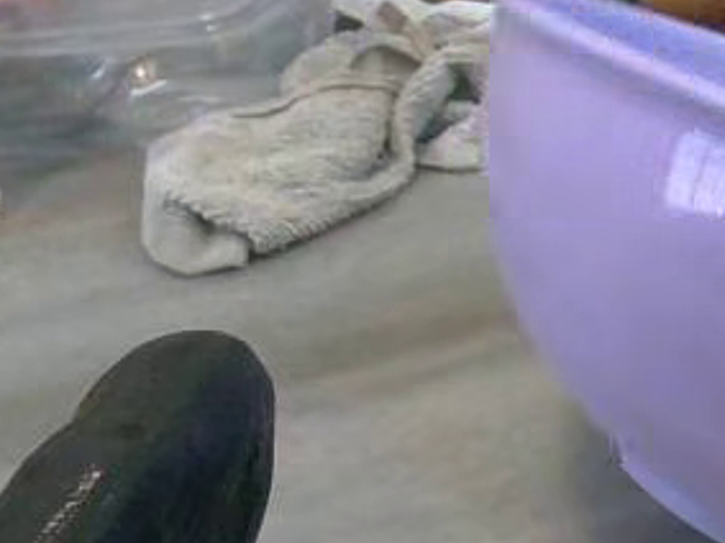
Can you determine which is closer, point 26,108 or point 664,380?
point 664,380

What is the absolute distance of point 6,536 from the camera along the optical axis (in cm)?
6.8

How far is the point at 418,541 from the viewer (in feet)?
0.647

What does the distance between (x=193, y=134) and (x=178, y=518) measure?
11.33 inches

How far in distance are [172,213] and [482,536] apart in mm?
165

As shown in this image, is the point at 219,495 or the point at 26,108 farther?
the point at 26,108

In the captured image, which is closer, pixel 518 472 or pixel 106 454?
pixel 106 454

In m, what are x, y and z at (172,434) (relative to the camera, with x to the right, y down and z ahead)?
(-0.014, 0.012, 0.079)

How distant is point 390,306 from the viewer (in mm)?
281

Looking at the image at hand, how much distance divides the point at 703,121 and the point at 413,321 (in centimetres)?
17.0

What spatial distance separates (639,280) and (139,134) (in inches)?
12.65

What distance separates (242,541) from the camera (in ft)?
0.308

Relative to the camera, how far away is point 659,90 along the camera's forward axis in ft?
0.356

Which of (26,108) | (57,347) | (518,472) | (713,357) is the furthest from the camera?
(26,108)

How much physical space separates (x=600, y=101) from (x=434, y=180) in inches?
9.12

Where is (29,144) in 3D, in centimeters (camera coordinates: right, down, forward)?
(-12.8, -4.9, 43.4)

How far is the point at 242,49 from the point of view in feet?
1.275

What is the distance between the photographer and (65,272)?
1.108ft

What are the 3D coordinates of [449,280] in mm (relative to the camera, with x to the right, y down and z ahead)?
(25, 3, 286)

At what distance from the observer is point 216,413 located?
0.086 m

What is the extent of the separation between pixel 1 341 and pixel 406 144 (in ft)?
0.453

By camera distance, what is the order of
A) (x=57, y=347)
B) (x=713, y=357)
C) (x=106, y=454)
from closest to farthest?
(x=106, y=454), (x=713, y=357), (x=57, y=347)

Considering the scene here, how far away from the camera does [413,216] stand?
327mm
